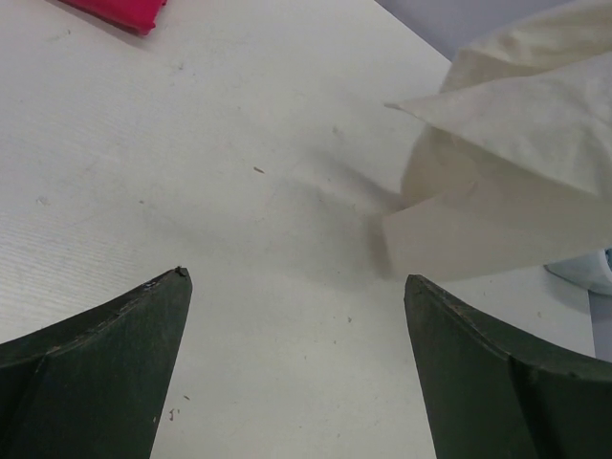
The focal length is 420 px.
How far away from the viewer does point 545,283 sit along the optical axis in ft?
2.29

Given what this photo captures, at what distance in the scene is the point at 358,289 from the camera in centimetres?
46.5

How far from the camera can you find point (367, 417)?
1.404ft

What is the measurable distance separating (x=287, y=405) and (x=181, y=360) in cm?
11.0

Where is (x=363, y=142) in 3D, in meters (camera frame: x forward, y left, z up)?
(0.530, -0.074, 0.111)

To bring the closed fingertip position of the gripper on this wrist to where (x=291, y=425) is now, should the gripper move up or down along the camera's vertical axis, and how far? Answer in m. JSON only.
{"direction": "down", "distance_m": 0.162}

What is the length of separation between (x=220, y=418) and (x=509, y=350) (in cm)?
32.0

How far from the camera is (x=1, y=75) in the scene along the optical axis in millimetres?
319

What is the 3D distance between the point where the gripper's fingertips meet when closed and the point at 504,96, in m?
0.22

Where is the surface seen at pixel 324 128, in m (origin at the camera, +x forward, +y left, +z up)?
(0.499, -0.023, 0.121)

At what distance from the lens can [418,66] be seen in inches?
25.38

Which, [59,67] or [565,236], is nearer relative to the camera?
[565,236]

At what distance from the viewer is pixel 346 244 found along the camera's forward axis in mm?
472

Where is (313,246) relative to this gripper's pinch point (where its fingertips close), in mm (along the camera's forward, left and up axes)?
(295, -12, 1)

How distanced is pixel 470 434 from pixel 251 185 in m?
0.36

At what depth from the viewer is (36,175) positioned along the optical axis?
0.32m

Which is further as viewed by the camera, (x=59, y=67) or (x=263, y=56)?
(x=263, y=56)

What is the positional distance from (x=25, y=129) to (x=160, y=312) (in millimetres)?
279

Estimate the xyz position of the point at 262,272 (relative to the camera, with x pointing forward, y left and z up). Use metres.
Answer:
(0.403, 0.042, -0.041)

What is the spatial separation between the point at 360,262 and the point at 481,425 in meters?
0.39

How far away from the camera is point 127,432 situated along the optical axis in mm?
103

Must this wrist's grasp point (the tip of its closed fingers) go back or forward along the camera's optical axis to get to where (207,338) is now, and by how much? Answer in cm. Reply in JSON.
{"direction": "forward", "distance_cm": 20.7}

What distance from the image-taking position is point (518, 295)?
0.65 meters

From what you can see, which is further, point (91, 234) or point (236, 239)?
point (236, 239)

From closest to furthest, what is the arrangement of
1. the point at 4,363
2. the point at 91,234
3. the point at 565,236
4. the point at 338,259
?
the point at 4,363 < the point at 565,236 < the point at 91,234 < the point at 338,259

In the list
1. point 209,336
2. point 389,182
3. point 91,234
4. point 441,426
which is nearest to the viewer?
point 441,426

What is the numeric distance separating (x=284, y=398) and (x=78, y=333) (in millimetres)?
324
